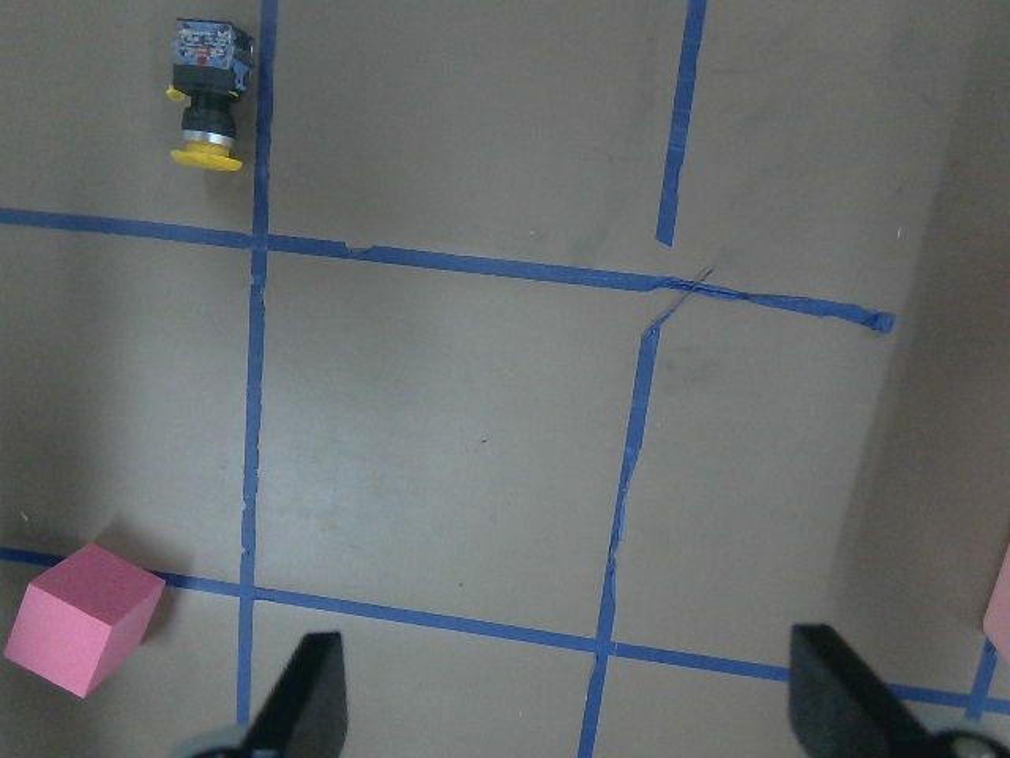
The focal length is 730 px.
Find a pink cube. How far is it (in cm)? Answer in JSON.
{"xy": [86, 611], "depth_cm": 44.8}
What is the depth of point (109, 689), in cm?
53.0
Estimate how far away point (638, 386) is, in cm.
44.5
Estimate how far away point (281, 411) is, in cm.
47.3
